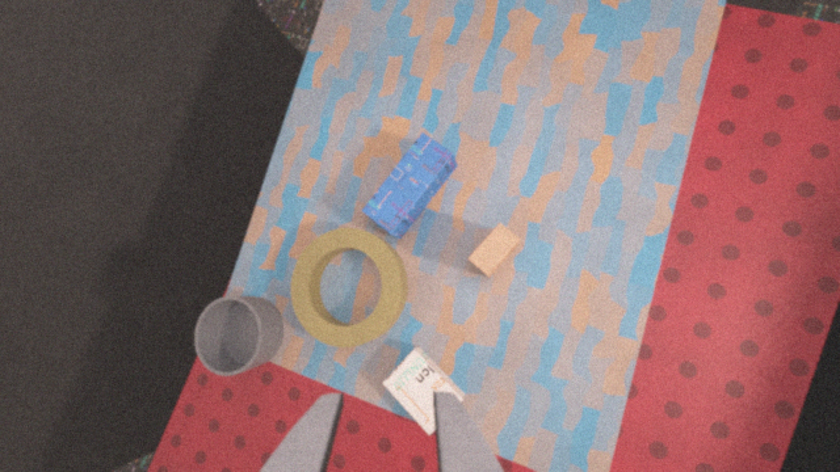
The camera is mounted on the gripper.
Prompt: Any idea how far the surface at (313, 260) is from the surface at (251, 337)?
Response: 0.113m

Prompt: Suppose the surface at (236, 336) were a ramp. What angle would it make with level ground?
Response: 0 degrees

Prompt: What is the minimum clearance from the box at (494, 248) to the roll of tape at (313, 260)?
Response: 0.066m

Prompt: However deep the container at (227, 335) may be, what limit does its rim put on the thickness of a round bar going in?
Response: 0.069m

